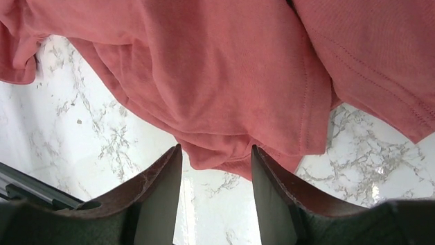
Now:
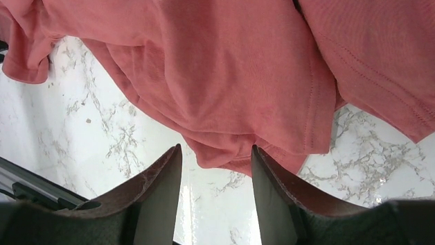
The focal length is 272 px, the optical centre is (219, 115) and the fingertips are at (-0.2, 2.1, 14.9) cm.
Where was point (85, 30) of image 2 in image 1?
[70, 28]
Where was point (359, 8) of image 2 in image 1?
[355, 3]
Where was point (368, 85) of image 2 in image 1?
[365, 83]
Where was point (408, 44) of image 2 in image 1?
[407, 40]
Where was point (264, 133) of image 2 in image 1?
[258, 134]
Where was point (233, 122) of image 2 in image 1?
[225, 123]
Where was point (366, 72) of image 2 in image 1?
[362, 70]
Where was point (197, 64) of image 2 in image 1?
[185, 64]
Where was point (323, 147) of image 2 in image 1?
[319, 148]
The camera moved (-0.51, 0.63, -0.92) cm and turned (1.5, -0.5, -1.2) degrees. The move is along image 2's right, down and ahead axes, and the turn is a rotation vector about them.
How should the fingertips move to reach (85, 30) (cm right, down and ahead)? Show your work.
Match in image 1: (70, 28)
Lens distortion: small
With the camera's turn undone = (70, 28) rotated by (-1.5, 0.5, 1.2) degrees = (76, 33)
Shift in x = 76 − 85 = -9 px, too small to triangulate
Depth ≈ 27.7 cm
Right of the camera ≈ -13.8 cm
Down from the camera ≈ -8.8 cm
Offset = (right, down, depth) − fingertips = (-13.8, -8.8, 27.7) − (-0.2, 2.1, 14.9) = (-13.6, -10.9, 12.8) cm
Between the fingers? no
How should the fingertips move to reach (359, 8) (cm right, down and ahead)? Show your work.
Match in image 1: (355, 3)
Lens distortion: small
With the camera's turn undone = (355, 3) rotated by (-1.5, 0.5, 1.2) degrees = (359, 14)
Shift in y = 14 − 8 = 6 px, too small to triangulate
Depth ≈ 15.0 cm
Right of the camera = (x − centre x) × depth ÷ focal length = (359 − 219) × 15.0 ÷ 272 = 7.7 cm
Down from the camera = (y − centre y) × depth ÷ focal length = (8 − 115) × 15.0 ÷ 272 = -5.9 cm
Offset = (right, down, depth) − fingertips = (7.7, -5.9, 15.0) − (-0.2, 2.1, 14.9) = (7.9, -8.0, 0.1) cm
Between the fingers? no
